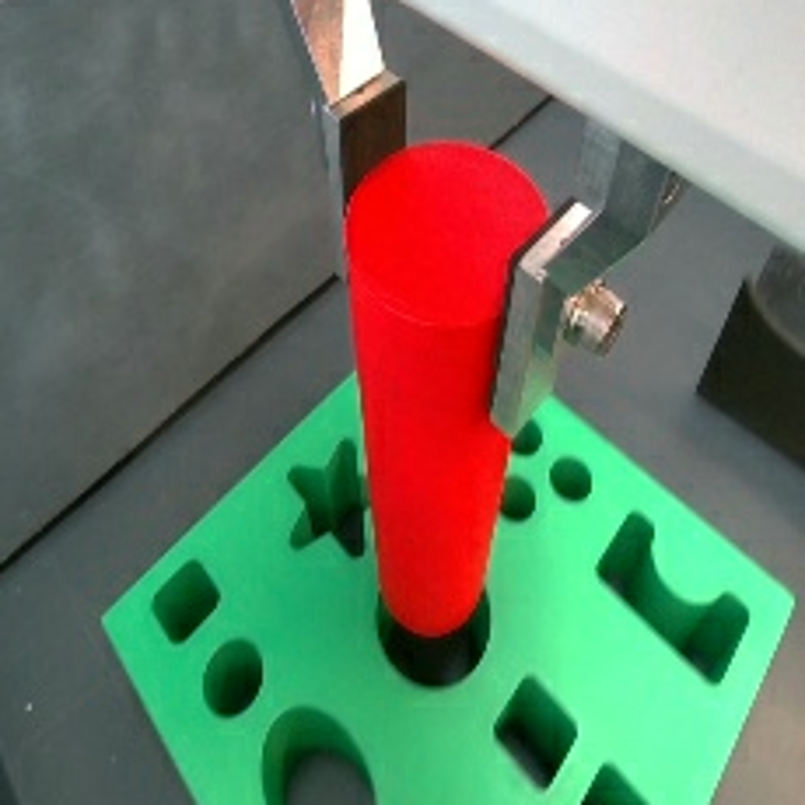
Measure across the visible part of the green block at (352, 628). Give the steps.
Physical span ≈ 30.9 cm
Endpoints: (106, 628), (782, 628)
Span in pixels = 782 - 106 = 676 px
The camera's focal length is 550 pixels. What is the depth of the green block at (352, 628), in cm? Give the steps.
Depth = focal length · physical span / span in pixels = 550 · 30.9 / 676 = 25.1 cm
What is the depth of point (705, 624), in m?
0.27
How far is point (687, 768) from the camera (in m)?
0.22
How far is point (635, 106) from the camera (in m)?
0.07
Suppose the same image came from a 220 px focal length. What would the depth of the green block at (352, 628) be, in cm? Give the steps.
Depth = focal length · physical span / span in pixels = 220 · 30.9 / 676 = 10.1 cm
